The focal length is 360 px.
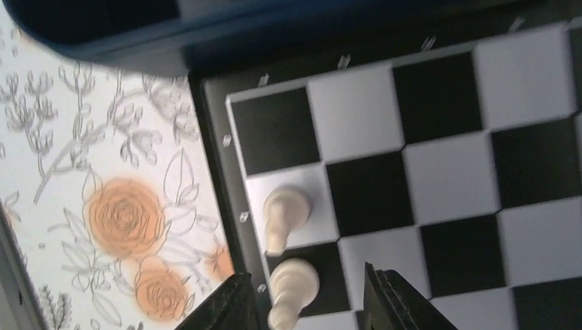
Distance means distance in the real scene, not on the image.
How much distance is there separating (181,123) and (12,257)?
0.374ft

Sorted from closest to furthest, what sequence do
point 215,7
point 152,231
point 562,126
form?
point 562,126, point 215,7, point 152,231

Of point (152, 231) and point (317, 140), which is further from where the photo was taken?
point (152, 231)

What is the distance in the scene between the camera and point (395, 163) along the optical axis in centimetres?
13.7

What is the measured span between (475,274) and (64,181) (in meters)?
0.190

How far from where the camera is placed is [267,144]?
5.62 inches

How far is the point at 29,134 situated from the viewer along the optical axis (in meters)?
0.175

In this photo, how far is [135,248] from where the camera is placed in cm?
17.6

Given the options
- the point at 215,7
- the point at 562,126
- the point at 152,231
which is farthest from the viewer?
the point at 152,231

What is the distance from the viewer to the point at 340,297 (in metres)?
0.147

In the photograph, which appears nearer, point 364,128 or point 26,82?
point 364,128

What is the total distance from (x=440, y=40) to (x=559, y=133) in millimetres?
57

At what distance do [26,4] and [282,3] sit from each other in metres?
0.077

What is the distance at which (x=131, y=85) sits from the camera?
164 millimetres

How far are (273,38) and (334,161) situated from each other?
0.167 ft

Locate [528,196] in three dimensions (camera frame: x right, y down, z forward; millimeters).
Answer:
(91, 12, 132)

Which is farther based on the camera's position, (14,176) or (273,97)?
(14,176)

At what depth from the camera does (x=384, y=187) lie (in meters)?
0.139

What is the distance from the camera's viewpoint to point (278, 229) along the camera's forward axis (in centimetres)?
11.7

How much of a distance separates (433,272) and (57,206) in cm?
17.7

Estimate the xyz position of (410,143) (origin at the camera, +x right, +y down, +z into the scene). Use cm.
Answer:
(4.6, -0.8, 13.5)

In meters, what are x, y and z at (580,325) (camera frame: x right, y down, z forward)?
(0.116, 0.064, 0.136)

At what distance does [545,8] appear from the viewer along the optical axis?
12.3 centimetres
